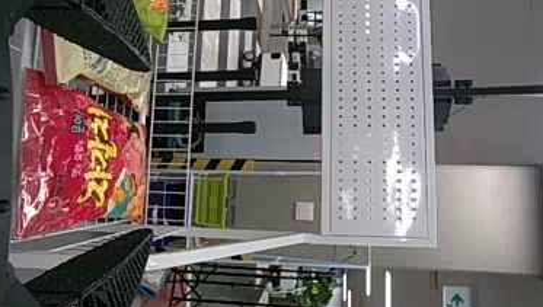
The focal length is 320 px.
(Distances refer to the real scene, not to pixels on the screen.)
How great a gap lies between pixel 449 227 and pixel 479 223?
0.20 meters

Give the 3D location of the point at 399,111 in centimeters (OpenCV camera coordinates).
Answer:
(22.5, -7.4, 54.9)

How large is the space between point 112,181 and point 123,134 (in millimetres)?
69

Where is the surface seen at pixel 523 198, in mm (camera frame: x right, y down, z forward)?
(1647, 295, 2022)

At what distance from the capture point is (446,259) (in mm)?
2057

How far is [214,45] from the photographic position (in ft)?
13.29

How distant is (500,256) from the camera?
200.4 centimetres

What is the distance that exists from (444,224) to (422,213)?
6.020ft

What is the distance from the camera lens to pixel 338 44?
578 mm

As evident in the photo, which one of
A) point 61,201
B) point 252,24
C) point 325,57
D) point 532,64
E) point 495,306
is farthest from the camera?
point 495,306

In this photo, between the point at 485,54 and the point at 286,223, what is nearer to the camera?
the point at 286,223

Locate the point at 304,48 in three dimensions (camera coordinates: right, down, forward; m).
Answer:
(1.003, -3.133, 9.363)

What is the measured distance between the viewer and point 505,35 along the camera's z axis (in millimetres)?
2521

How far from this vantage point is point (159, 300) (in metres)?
2.48

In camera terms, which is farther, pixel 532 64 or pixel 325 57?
pixel 532 64

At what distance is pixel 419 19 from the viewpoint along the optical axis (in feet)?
1.86

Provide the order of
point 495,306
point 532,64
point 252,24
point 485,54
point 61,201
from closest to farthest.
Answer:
point 61,201, point 252,24, point 532,64, point 495,306, point 485,54

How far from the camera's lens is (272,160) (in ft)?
7.69

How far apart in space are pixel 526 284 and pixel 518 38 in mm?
1804

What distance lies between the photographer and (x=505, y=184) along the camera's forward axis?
6.722ft

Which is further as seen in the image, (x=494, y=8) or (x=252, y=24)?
(x=494, y=8)

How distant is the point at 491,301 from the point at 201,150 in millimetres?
2614

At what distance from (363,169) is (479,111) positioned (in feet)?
9.56
